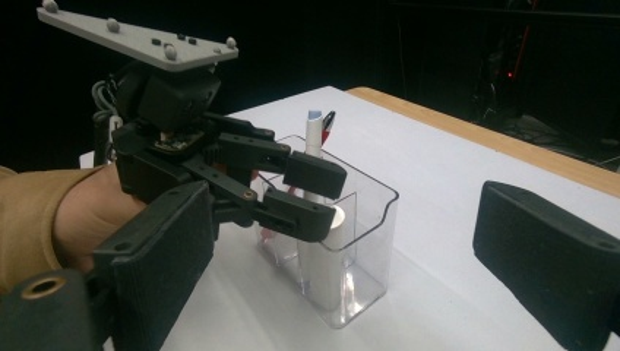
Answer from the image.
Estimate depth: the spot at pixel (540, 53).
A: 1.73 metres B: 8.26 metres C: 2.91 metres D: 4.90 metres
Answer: A
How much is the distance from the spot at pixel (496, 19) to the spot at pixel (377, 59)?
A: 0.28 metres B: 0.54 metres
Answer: B
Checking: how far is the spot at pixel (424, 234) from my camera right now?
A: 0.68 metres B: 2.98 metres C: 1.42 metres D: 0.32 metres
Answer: D
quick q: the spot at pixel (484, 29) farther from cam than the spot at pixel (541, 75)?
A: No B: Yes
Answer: A
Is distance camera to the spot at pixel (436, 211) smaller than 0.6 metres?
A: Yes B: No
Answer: A
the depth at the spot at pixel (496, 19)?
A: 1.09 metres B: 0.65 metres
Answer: A
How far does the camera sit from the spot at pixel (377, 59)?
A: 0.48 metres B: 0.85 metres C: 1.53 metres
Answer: C
